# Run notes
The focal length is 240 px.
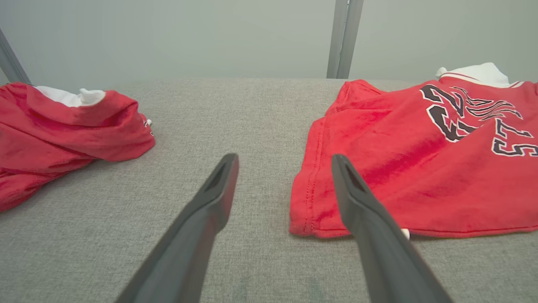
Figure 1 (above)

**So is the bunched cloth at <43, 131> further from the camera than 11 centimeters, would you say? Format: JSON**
{"estimate": true}

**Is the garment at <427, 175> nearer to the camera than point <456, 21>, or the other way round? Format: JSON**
{"estimate": "garment at <427, 175>"}

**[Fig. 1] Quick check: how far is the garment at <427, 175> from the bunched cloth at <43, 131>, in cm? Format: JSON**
{"estimate_cm": 34.8}

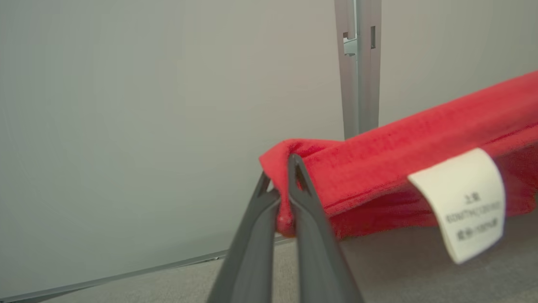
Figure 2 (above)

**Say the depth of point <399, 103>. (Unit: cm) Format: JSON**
{"estimate_cm": 43.6}

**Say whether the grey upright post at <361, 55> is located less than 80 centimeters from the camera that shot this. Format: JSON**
{"estimate": true}

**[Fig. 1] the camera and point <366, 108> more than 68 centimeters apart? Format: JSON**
{"estimate": false}

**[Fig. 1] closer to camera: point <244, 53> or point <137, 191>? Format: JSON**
{"estimate": "point <137, 191>"}

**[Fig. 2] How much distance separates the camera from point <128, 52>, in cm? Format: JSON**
{"estimate_cm": 35.4}

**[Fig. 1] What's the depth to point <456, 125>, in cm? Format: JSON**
{"estimate_cm": 27.3}

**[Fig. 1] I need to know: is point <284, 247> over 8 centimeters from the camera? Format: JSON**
{"estimate": true}

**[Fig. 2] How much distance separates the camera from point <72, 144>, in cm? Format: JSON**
{"estimate_cm": 43.0}

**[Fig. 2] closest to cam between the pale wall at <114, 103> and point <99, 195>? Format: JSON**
{"estimate": "pale wall at <114, 103>"}

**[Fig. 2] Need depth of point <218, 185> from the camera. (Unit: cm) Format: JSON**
{"estimate_cm": 50.0}

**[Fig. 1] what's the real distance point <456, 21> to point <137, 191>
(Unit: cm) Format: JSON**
{"estimate_cm": 86.6}

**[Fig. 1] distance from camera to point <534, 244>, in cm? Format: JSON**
{"estimate_cm": 16.4}

